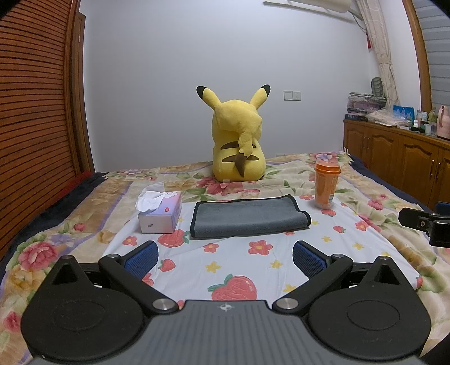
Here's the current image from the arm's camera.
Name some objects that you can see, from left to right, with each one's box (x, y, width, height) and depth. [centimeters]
1. white strawberry print cloth: [104, 195, 315, 112], 38.9 cm
2. purple tissue box: [138, 192, 43, 42], 50.2 cm
3. gray folded towel: [190, 195, 121, 44], 54.1 cm
4. yellow Pikachu plush toy: [197, 85, 73, 97], 83.2 cm
5. white wall switch: [284, 91, 9, 10], 173.5 cm
6. white wall switch: [292, 91, 9, 10], 173.5 cm
7. orange plastic cup: [315, 161, 26, 48], 55.6 cm

